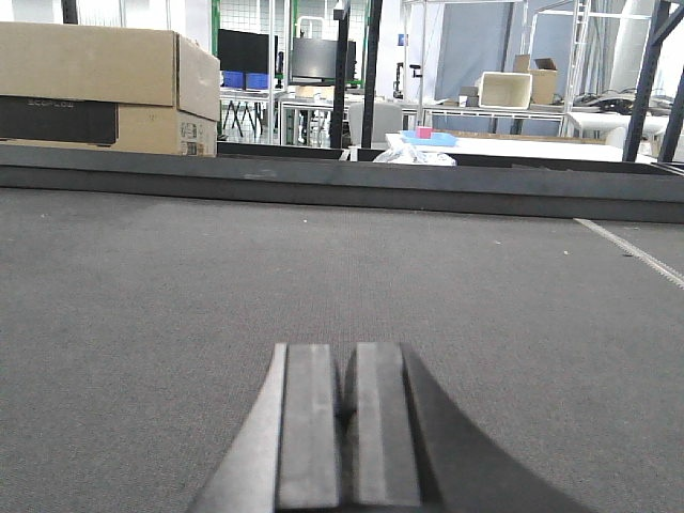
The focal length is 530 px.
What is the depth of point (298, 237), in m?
0.756
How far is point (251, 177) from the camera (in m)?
0.944
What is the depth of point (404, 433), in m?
0.087
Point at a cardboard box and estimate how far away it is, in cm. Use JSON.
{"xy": [70, 75], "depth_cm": 93.2}
